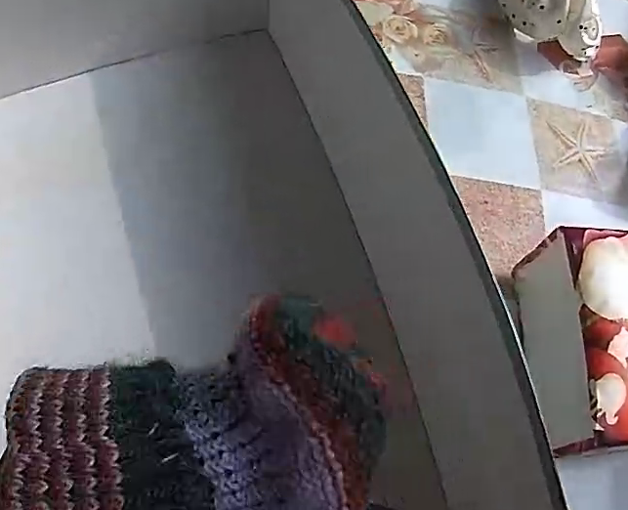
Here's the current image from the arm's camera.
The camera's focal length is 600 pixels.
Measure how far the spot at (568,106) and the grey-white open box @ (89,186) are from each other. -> 28.9 centimeters.
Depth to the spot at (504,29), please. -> 36.6 centimeters.
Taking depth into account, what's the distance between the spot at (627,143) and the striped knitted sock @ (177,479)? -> 36.3 centimeters.
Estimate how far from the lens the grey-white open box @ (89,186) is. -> 28.1 centimeters.
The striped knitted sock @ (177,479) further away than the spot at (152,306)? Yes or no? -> No.
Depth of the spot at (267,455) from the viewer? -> 9.0 centimeters.
